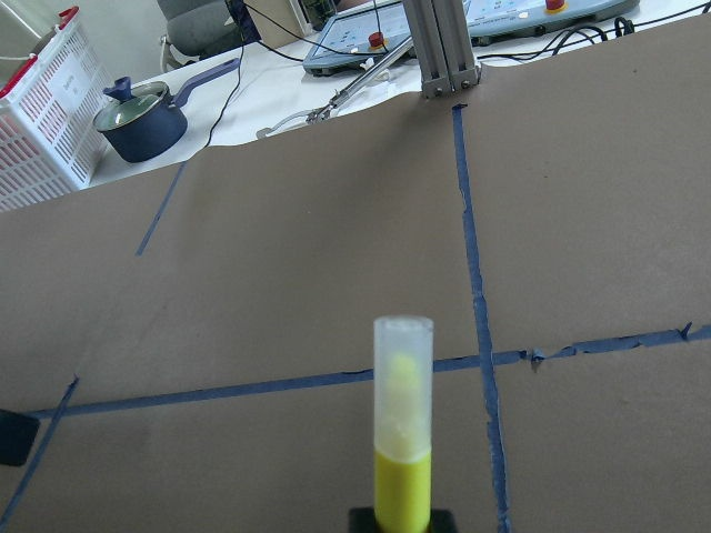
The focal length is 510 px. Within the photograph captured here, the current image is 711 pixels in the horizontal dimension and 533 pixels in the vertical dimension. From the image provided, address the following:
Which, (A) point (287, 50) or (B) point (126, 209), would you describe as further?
(A) point (287, 50)

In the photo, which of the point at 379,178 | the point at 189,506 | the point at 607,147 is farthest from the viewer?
the point at 379,178

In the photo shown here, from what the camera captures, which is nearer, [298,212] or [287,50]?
[298,212]

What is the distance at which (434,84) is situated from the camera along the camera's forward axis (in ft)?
1.99

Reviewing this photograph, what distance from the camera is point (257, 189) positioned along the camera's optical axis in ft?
2.08

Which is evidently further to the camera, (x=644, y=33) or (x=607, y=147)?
(x=644, y=33)

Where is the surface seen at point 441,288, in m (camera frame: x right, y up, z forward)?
(0.071, -0.019, 0.428)

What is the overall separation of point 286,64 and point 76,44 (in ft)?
1.52

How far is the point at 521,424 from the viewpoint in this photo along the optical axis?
0.33 metres

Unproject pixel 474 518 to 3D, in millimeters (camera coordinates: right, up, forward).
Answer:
(70, -149, 302)

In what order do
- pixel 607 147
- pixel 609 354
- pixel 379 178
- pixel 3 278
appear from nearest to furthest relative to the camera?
pixel 609 354
pixel 607 147
pixel 379 178
pixel 3 278

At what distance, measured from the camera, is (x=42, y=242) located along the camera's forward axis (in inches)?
29.22

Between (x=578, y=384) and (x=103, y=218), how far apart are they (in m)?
0.65

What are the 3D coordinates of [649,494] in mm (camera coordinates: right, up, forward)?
(160, -126, 280)

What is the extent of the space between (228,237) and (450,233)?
261 millimetres

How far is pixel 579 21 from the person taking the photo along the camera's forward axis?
811 millimetres

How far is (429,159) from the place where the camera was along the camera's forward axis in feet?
1.81

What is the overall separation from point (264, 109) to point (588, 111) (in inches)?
26.10

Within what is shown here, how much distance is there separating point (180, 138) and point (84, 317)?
58.0cm

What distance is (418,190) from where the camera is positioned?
1.720 feet

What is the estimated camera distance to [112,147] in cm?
113.2

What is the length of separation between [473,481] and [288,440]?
13.9 centimetres

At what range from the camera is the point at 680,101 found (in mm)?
478
